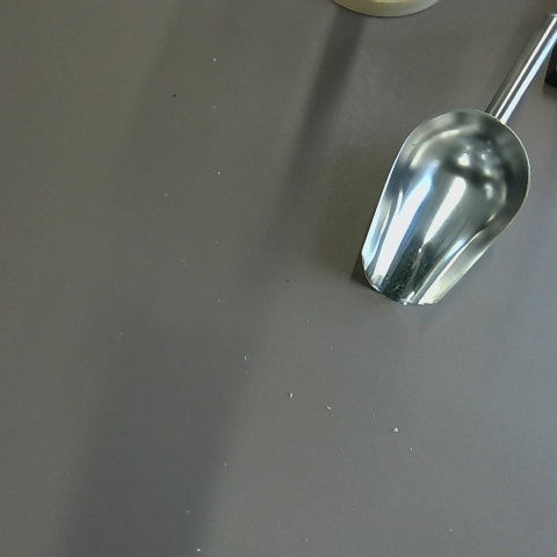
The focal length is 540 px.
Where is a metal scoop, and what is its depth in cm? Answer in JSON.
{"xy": [447, 209], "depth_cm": 39.9}
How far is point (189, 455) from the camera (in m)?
0.374
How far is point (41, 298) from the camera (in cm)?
38.0
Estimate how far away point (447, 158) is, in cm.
40.1
